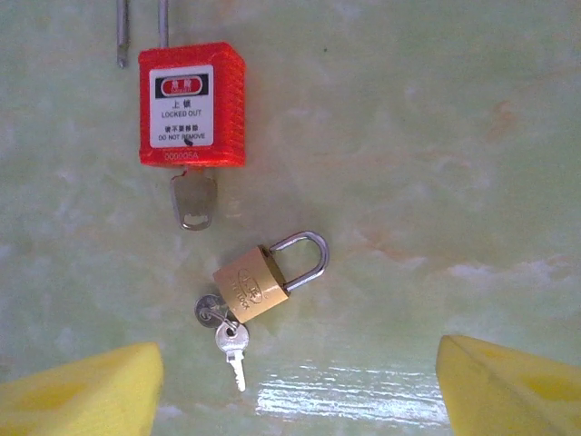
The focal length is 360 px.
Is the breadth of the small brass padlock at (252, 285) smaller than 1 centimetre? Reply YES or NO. NO
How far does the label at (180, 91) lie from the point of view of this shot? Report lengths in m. 0.136 metres
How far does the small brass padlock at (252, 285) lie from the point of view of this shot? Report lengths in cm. 14.4 centimetres
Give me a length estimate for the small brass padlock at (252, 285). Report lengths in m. 0.048 metres
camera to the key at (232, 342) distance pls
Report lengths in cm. 15.9 centimetres
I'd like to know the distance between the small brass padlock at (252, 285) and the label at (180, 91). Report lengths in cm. 8.2 centimetres
